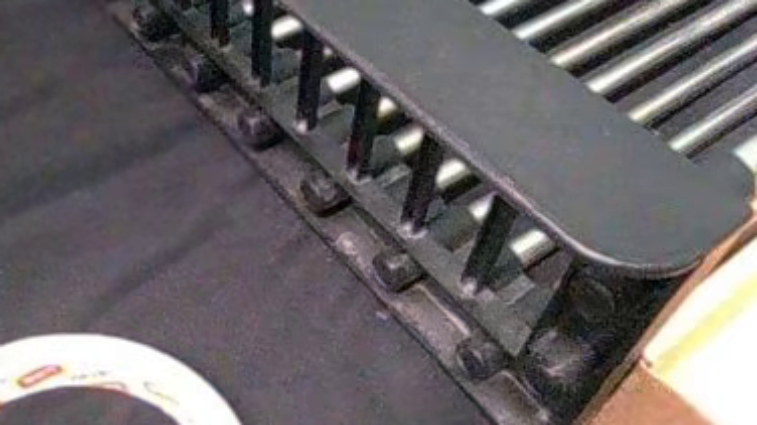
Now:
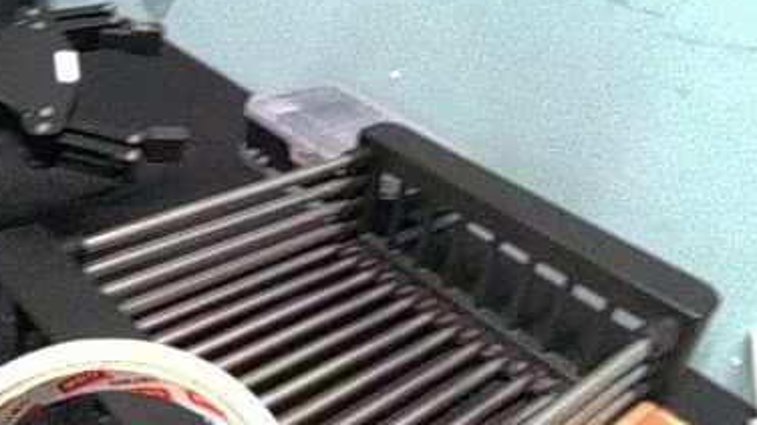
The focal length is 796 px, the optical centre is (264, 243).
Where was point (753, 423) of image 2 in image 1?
out of view
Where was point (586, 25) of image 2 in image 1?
out of view
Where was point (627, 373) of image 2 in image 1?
out of view
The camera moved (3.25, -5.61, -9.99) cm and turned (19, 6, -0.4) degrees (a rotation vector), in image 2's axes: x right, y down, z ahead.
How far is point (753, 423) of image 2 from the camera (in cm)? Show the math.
In image 1: out of view, so can't triangulate
Depth ≈ 40.9 cm
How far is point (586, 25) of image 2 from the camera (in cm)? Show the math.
In image 1: out of view, so can't triangulate
Depth ≈ 46.3 cm
